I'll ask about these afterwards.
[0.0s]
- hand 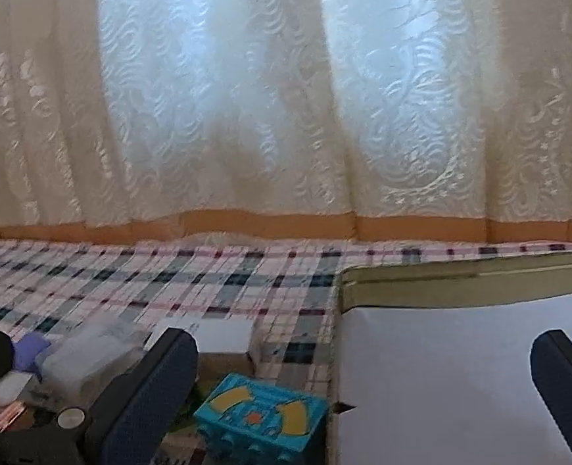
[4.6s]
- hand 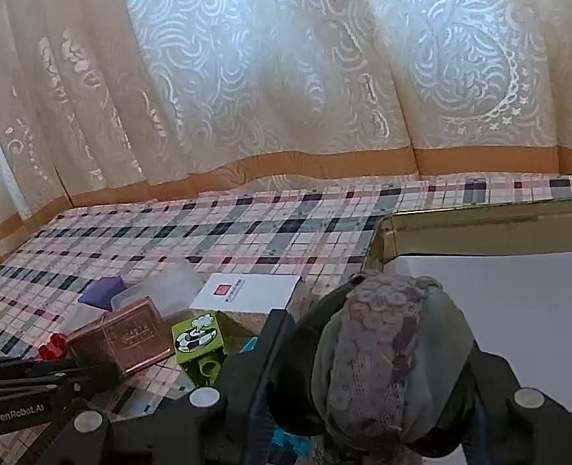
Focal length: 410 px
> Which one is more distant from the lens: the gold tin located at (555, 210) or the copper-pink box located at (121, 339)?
copper-pink box
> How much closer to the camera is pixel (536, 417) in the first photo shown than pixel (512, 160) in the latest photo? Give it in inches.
6.7
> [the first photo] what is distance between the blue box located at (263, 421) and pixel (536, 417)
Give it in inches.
5.9
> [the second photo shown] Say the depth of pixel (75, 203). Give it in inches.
26.4
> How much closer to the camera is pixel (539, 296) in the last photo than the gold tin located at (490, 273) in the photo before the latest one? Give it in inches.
2.8
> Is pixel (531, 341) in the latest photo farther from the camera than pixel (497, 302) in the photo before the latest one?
No.
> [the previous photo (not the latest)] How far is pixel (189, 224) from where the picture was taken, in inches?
19.4
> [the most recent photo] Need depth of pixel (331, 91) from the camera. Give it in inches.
15.0
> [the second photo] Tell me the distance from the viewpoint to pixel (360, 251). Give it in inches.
12.8
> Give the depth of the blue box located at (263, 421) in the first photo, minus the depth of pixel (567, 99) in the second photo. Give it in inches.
-4.2
